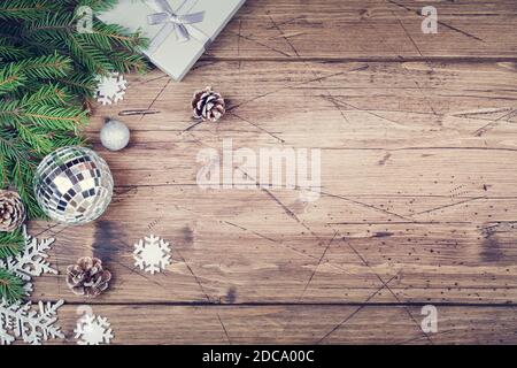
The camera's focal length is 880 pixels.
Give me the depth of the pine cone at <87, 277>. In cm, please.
88.8 cm
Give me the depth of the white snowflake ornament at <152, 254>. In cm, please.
91.1 cm
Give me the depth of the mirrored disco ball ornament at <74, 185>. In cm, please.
83.7 cm
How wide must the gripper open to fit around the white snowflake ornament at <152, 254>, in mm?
39 mm
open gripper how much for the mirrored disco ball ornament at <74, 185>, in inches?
3.0 in
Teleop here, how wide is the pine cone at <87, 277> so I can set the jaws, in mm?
44 mm
